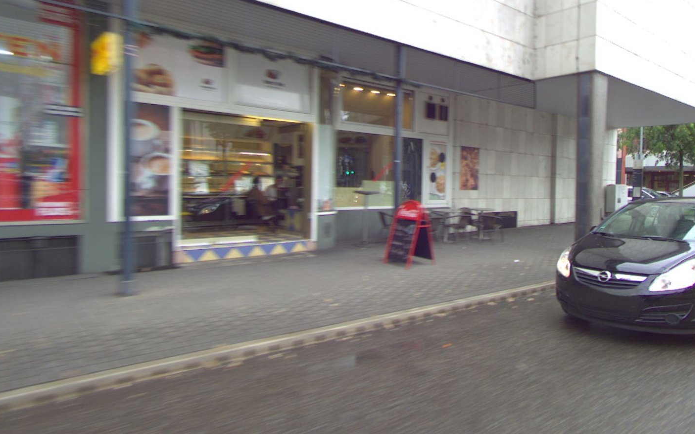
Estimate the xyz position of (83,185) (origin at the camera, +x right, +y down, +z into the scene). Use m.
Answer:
(-3.68, -0.43, 7.13)

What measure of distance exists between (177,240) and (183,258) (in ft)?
1.21

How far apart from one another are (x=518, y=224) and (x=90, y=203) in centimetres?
1198

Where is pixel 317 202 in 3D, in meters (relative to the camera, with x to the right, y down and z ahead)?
(-0.58, -0.29, 9.77)

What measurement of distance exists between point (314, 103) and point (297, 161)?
1938 millimetres

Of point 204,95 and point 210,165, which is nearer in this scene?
point 204,95

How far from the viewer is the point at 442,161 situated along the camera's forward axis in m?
12.8

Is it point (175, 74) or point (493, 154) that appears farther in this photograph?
point (493, 154)

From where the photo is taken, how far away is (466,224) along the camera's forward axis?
11.1 metres

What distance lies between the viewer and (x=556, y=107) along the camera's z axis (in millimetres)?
15178

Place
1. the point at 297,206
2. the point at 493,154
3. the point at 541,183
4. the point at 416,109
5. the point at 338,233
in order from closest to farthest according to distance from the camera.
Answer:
the point at 297,206 → the point at 338,233 → the point at 416,109 → the point at 493,154 → the point at 541,183

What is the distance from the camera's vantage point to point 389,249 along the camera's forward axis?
8.48m

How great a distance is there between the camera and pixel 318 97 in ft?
33.7

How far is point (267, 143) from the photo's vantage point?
13317mm

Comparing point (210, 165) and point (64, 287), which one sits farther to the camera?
point (210, 165)

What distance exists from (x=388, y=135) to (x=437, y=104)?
1543 millimetres

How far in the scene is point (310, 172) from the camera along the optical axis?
951 centimetres

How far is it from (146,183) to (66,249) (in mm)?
1359

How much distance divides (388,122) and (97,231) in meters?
7.86

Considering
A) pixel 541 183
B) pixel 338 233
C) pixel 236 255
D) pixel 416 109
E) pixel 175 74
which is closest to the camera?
pixel 175 74

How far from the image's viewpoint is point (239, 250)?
338 inches

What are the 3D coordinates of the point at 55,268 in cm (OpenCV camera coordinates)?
(-403, 68, 716)

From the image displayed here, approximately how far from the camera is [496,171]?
46.9 ft
